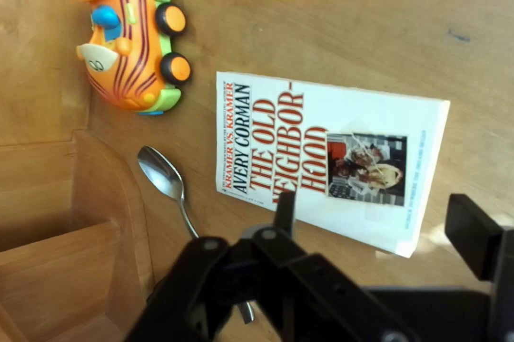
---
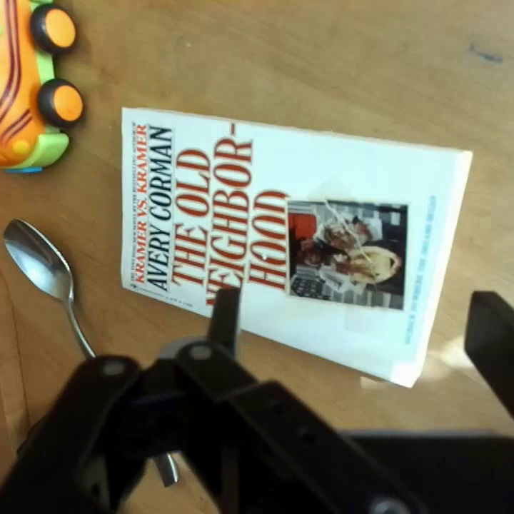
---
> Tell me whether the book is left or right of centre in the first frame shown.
right
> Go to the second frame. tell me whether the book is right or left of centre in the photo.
right
